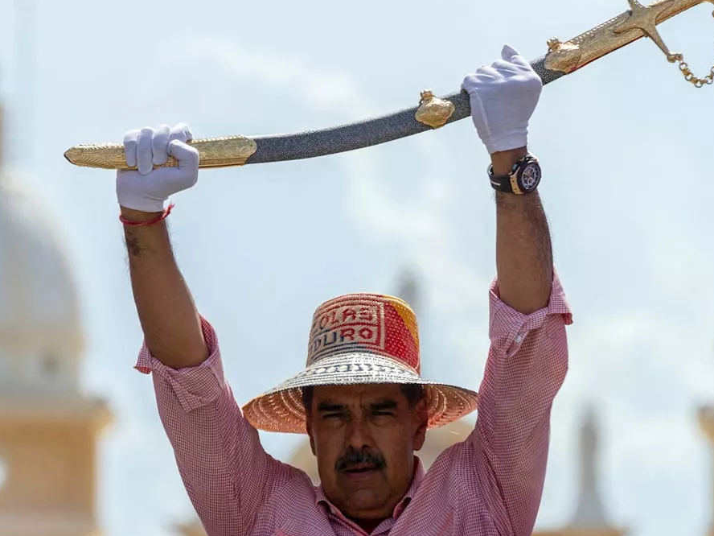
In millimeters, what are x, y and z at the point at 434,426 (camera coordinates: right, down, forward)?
(203, 414, 10296)

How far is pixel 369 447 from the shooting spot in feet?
32.1

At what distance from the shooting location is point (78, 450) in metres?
58.9

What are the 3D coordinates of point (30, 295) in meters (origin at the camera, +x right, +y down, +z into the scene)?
(-4.90, 0.42, 58.87)

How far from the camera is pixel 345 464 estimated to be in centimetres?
980

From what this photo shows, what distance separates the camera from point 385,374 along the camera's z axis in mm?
9742

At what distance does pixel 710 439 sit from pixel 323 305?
48.9m

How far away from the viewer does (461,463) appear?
9897mm

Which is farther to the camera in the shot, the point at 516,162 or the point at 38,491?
the point at 38,491

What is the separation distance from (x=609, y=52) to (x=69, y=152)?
4.52 feet

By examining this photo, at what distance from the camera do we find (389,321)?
1003 centimetres

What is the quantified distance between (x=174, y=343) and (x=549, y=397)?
0.94 metres

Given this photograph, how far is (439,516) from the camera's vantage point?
9.80 metres

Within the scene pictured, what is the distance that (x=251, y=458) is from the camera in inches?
391

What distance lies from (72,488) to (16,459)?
1.04m

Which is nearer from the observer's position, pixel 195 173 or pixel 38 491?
pixel 195 173

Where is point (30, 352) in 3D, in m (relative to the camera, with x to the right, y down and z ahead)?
(-4.95, 1.28, 59.50)

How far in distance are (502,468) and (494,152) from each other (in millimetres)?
824

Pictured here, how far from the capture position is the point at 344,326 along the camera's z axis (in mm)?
10016

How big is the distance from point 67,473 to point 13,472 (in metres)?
0.83

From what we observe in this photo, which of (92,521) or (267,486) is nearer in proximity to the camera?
(267,486)
